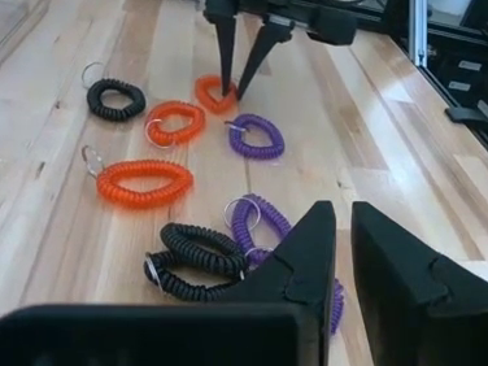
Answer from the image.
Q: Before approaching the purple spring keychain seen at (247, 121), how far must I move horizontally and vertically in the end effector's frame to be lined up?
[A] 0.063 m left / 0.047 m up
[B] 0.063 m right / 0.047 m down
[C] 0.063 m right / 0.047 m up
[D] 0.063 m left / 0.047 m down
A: D
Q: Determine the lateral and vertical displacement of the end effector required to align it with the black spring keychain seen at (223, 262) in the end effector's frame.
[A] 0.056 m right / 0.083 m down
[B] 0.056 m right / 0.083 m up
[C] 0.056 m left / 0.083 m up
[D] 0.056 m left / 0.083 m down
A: D
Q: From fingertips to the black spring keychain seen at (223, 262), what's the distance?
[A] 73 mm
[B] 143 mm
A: B
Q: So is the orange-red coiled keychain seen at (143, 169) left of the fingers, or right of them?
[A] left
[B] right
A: A
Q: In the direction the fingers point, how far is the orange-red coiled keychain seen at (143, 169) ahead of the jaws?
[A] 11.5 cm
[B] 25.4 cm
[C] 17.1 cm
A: C
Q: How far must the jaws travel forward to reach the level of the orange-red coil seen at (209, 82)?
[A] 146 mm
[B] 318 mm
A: B
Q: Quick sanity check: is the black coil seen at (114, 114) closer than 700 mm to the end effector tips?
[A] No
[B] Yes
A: B
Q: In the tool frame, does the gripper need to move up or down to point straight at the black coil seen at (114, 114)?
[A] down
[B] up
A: A
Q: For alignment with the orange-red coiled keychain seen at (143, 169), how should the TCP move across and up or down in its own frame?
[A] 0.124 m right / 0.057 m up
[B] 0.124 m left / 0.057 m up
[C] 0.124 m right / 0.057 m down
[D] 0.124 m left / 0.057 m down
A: D
